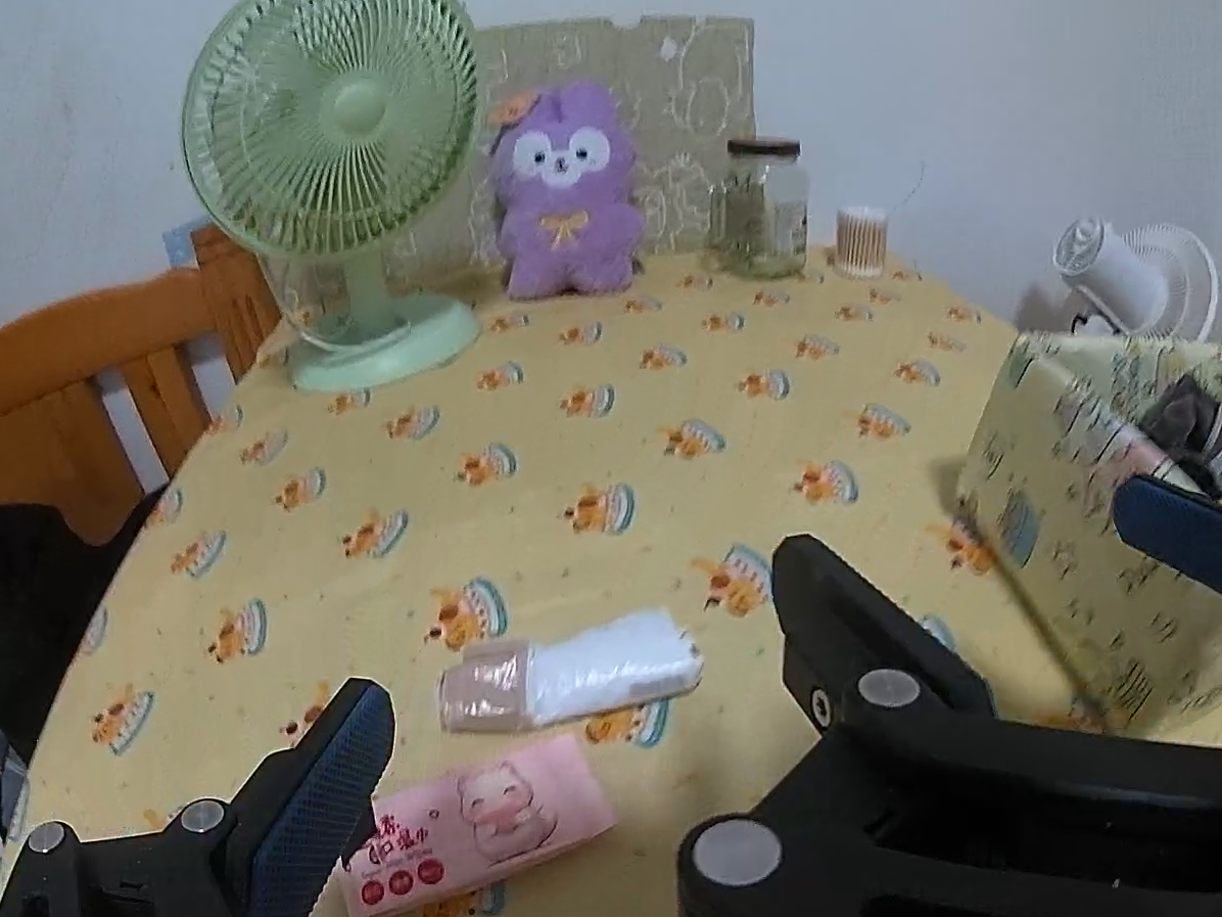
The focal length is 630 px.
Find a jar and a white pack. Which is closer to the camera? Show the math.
Jar: pixel (762, 207), depth ≈ 54.6 cm
White pack: pixel (573, 682), depth ≈ 21.2 cm
Comparison: 21.2 < 54.6
Closer: white pack
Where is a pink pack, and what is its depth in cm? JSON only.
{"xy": [481, 830], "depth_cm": 17.3}
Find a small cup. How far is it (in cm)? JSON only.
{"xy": [861, 242], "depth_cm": 57.7}
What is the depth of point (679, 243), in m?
0.665
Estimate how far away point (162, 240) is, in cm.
52.1
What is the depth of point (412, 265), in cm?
62.5
